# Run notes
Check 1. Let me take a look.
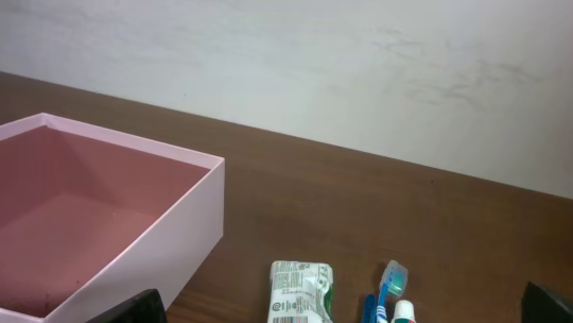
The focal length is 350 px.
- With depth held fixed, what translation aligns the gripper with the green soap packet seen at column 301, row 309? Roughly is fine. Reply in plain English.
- That's 0.02 meters to the left and 0.12 meters down.
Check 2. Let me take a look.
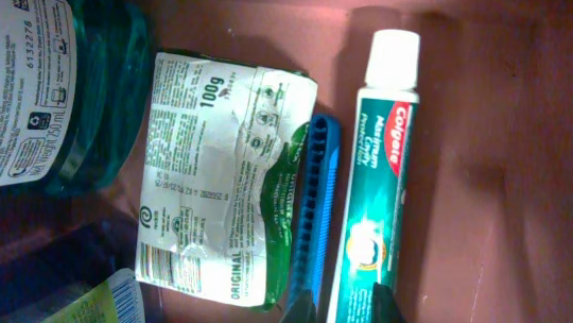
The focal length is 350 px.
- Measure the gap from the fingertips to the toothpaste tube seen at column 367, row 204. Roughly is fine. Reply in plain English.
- Close to 0.04 meters.
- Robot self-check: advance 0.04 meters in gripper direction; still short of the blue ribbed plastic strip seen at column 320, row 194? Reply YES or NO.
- YES.
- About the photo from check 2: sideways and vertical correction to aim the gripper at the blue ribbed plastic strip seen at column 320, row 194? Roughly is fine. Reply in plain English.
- The move is 0.00 meters to the left and 0.01 meters up.
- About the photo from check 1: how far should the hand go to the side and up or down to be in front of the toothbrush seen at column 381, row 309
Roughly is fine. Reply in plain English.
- 0.04 meters to the right and 0.16 meters down should do it.
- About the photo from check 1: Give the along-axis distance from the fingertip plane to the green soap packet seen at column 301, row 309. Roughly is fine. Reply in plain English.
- 0.12 meters along the approach axis.
